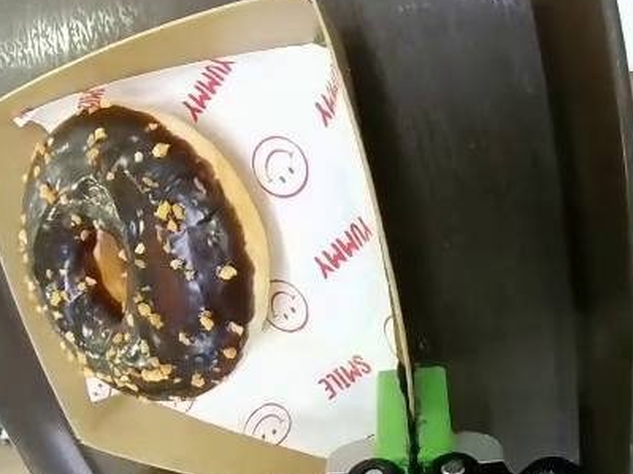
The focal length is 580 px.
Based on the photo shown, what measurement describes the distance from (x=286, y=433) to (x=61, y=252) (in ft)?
0.308

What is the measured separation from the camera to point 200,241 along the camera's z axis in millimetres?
147

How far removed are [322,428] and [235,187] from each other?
8.3 centimetres

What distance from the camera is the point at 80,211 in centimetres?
16.1

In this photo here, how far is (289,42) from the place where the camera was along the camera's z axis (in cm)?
14.5

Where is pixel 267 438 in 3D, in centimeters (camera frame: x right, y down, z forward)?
(-1.8, 6.9, 19.0)

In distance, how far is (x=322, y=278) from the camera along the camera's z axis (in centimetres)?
16.1

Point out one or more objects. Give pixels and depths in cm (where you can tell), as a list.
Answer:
- tray (491, 89)
- liner (318, 168): 15.2 cm
- chocolate donut (143, 256): 15.0 cm
- box (164, 34)

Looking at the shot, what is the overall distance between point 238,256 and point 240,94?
0.146 feet

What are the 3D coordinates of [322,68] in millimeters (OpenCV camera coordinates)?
(1, -44, 146)

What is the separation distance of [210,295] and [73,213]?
0.052 m

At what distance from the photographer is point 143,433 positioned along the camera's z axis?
7.97 inches

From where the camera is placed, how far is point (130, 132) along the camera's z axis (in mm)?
151

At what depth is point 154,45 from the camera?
0.150 m

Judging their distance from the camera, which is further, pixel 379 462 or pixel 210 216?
pixel 210 216

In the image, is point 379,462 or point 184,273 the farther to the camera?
point 184,273

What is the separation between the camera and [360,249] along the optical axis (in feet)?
0.506
